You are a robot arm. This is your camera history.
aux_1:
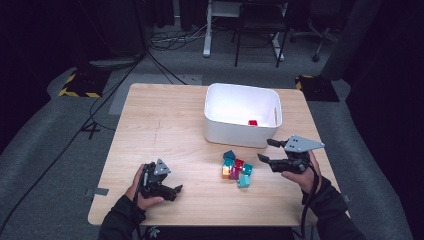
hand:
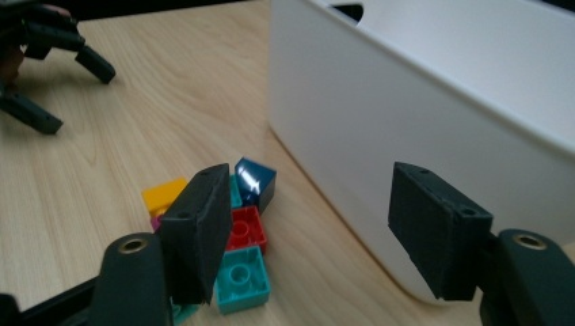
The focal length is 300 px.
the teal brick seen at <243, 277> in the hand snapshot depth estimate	19.1 cm
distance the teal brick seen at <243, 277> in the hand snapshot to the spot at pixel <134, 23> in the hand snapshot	45.4 cm
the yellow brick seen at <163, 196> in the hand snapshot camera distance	20.8 cm
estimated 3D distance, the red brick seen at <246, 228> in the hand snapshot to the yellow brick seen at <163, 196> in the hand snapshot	6.3 cm
